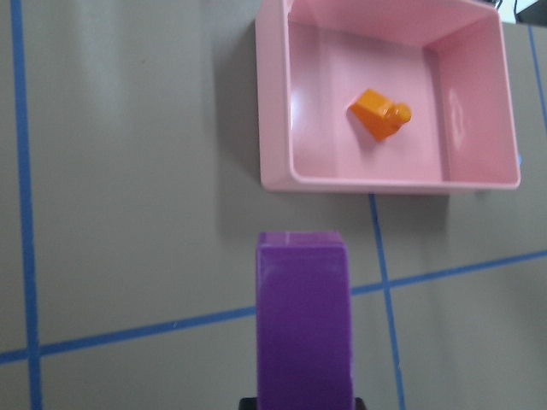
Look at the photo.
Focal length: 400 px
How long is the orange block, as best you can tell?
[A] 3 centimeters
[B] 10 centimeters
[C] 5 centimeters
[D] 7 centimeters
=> D
